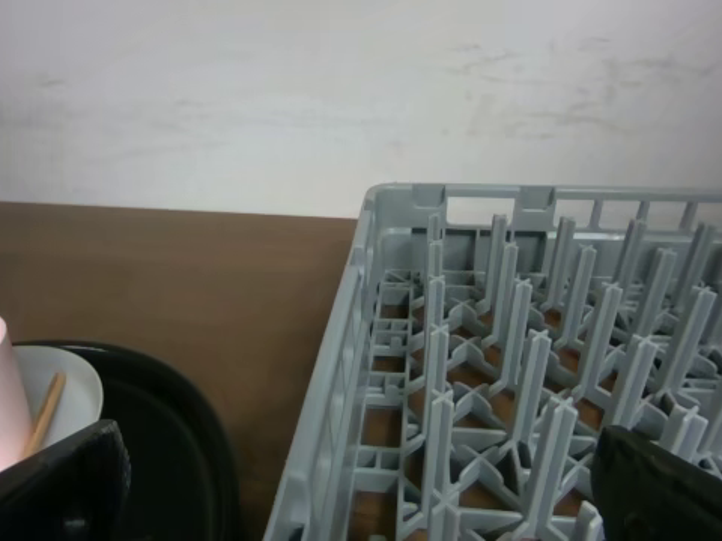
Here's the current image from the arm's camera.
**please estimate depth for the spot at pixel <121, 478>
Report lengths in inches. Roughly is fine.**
4 in

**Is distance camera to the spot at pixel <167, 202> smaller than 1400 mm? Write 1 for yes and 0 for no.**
1

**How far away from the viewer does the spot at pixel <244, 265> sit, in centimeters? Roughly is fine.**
54 cm

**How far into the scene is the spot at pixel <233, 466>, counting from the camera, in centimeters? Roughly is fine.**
29 cm

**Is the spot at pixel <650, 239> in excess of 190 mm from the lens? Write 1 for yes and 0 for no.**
1

